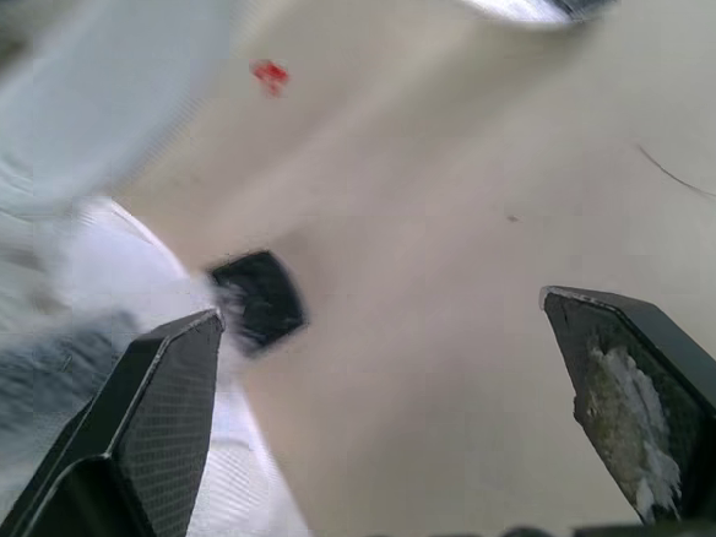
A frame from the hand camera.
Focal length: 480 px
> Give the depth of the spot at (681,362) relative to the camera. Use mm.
65 millimetres
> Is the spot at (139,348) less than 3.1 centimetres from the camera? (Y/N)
N
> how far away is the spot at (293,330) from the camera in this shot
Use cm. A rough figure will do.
13 centimetres
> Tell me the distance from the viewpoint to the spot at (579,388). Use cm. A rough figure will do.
9 centimetres
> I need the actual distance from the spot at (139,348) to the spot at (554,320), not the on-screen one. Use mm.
82 millimetres
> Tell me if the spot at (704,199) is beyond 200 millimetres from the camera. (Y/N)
N
